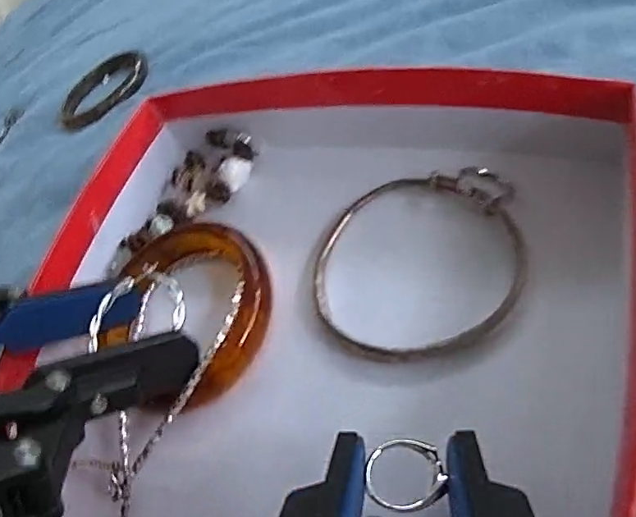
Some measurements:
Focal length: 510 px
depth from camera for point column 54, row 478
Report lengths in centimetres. 9.3 centimetres
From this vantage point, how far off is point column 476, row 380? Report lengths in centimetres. 13.3 centimetres
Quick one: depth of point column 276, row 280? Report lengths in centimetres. 17.8 centimetres
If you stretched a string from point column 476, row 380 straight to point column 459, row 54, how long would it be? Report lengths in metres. 0.159 metres
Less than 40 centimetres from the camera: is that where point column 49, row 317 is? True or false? true
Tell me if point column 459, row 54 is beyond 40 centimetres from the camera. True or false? false
